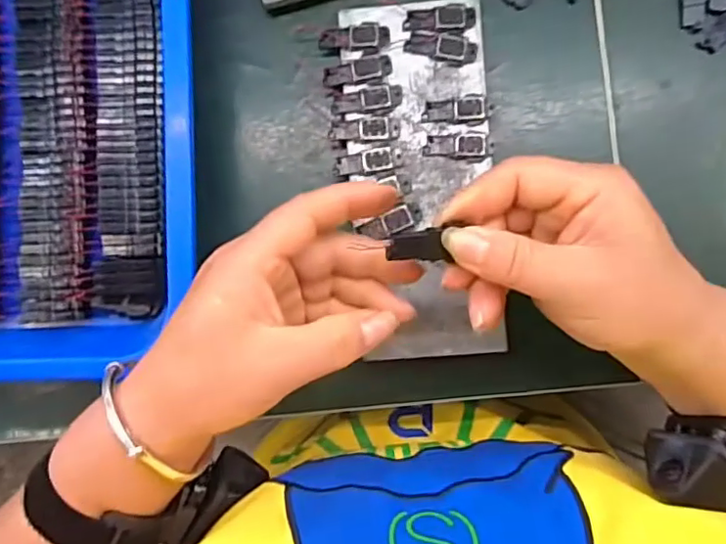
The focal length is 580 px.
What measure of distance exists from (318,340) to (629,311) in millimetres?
122

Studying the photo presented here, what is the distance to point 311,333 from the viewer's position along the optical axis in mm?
228

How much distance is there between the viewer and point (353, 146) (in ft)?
1.057

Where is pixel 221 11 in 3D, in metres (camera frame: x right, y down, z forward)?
(-0.083, -0.152, 0.336)

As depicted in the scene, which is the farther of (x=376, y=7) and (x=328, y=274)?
(x=376, y=7)

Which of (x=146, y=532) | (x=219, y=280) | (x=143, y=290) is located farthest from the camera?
(x=143, y=290)

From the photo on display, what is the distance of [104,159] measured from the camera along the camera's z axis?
0.323 m

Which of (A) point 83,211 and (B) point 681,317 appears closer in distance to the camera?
(B) point 681,317

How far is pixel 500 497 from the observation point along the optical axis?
0.839 feet

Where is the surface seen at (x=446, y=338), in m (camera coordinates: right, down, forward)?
(0.045, 0.036, 0.311)

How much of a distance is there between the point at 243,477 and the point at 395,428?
0.103 m

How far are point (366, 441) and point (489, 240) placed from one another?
0.556 ft

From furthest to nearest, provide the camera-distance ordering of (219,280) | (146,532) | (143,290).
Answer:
(143,290) > (146,532) > (219,280)

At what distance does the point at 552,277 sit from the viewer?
225 millimetres

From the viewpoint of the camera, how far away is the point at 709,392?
0.819 ft

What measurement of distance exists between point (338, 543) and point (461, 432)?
0.427 feet

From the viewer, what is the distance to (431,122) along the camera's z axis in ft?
1.051

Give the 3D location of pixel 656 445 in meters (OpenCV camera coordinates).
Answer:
(0.135, 0.080, 0.264)

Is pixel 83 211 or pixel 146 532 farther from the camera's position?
pixel 83 211

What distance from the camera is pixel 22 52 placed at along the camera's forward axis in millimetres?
327

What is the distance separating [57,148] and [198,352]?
0.594 feet

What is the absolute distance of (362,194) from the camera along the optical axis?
24.3 centimetres

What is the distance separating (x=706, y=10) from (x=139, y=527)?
1.277ft
